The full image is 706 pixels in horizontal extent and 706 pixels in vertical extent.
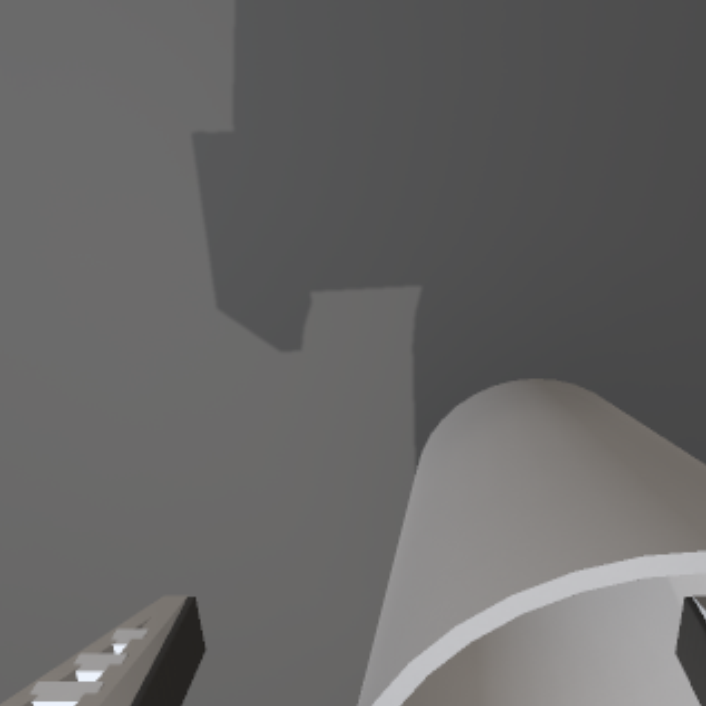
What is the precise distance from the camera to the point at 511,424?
0.124 m

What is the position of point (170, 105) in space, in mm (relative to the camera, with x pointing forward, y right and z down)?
(145, -40, -54)

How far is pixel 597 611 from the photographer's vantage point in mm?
153

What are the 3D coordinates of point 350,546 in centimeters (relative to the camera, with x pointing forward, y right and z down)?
(17.6, 0.0, 5.7)

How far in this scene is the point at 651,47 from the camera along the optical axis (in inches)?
5.25

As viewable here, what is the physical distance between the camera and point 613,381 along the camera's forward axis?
156 mm

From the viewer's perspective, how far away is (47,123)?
148 millimetres

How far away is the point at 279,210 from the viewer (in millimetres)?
150

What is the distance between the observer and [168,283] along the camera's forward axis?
157 millimetres

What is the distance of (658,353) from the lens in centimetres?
15.3

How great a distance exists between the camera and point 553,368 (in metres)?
0.156
